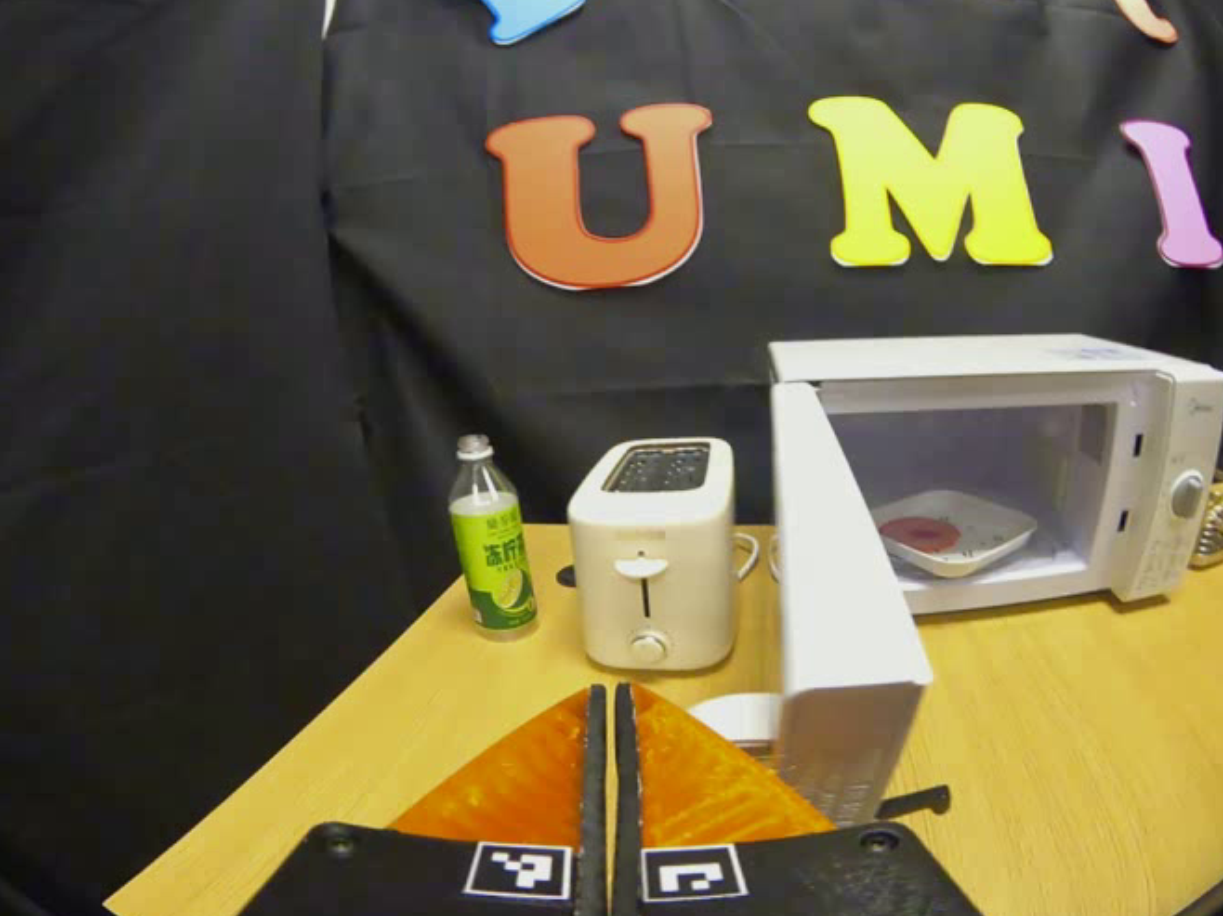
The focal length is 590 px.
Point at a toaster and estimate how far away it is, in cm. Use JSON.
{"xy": [657, 493], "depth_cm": 43.3}
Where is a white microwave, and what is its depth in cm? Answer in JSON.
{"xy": [1028, 443], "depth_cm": 53.1}
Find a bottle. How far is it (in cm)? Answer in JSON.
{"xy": [482, 502], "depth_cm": 46.1}
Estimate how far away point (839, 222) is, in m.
0.72
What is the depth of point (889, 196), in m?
0.70
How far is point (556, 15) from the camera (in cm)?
68.6
